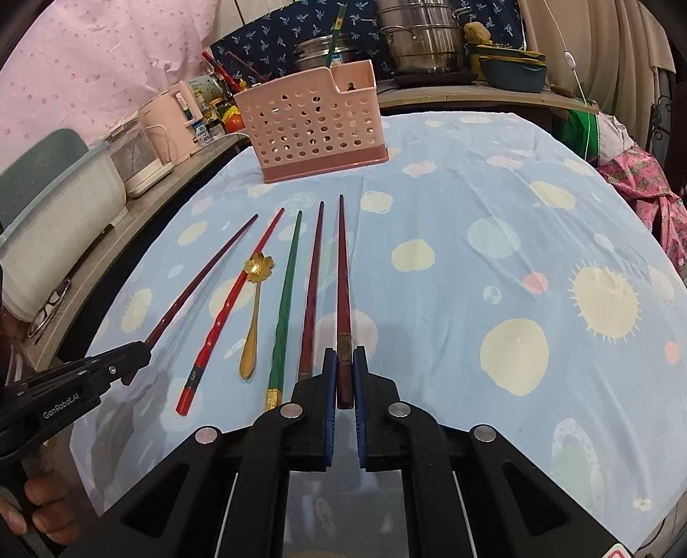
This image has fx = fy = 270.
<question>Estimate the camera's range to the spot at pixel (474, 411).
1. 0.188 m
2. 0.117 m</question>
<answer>2</answer>
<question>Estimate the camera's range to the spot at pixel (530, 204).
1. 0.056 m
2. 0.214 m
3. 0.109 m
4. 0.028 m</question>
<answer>2</answer>
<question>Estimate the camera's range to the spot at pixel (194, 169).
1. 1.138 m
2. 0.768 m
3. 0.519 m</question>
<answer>3</answer>
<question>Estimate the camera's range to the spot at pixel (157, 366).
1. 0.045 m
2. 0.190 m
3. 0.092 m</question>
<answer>2</answer>
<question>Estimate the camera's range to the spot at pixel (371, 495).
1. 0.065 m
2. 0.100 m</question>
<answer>2</answer>
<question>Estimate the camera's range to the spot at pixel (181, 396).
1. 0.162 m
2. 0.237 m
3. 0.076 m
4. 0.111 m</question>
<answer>1</answer>
